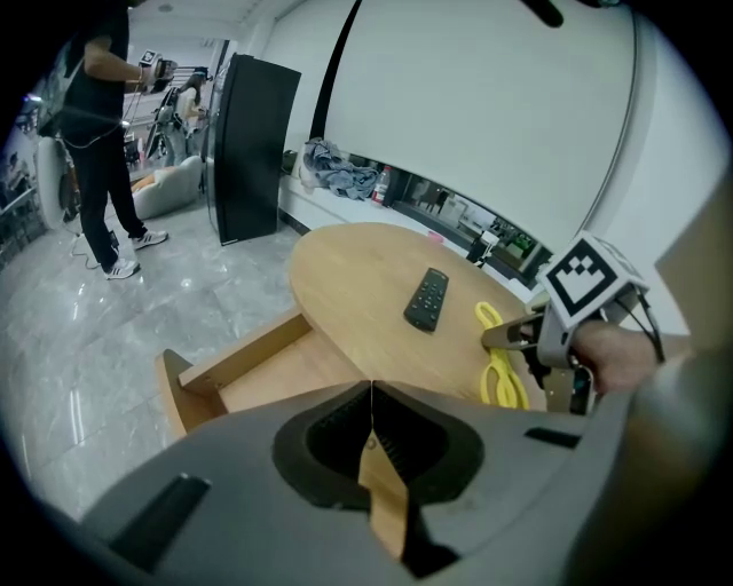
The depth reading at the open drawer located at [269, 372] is 219 millimeters.
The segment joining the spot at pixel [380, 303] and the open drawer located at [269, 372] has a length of 191 millimeters.
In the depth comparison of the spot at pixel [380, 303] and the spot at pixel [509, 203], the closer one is the spot at pixel [380, 303].
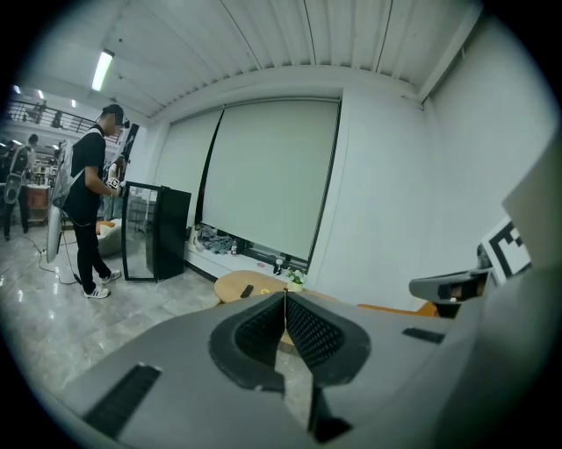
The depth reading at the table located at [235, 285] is 893 millimeters.
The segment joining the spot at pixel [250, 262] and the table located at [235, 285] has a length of 634 millimeters.
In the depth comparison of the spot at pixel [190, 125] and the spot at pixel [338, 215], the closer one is the spot at pixel [338, 215].
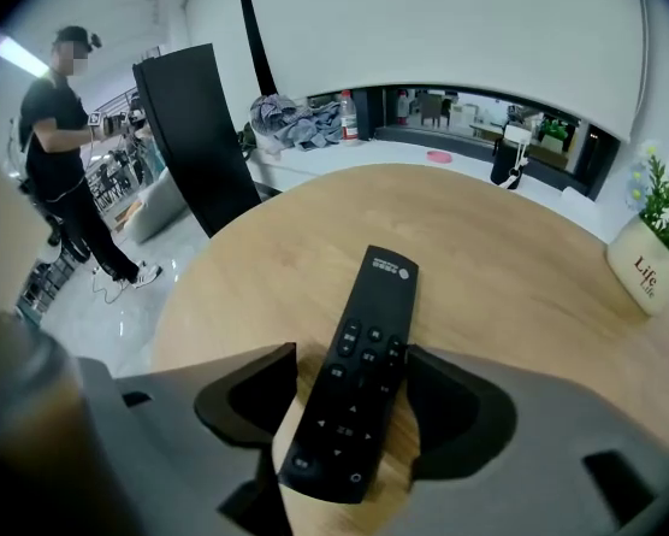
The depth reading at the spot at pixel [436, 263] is 147 millimeters.
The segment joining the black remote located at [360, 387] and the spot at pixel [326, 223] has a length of 170 millimeters.
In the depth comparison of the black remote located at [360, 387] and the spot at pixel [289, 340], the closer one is the black remote located at [360, 387].
